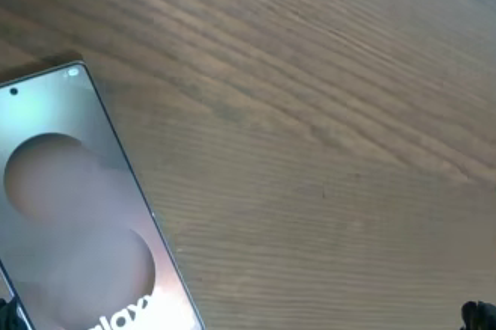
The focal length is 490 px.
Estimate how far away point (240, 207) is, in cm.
31.0
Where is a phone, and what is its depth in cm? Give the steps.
Location: (27, 139)
Edges: (0, 266), (143, 196)
Span in the image = sqrt((143 - 0)**2 + (266 - 196)**2) = 159 px
Actual span ~ 7.5 cm
Depth = focal length * actual span / span in the image = 490 * 7.5 / 159 = 23.1 cm
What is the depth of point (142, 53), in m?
0.286
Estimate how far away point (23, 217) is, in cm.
23.1
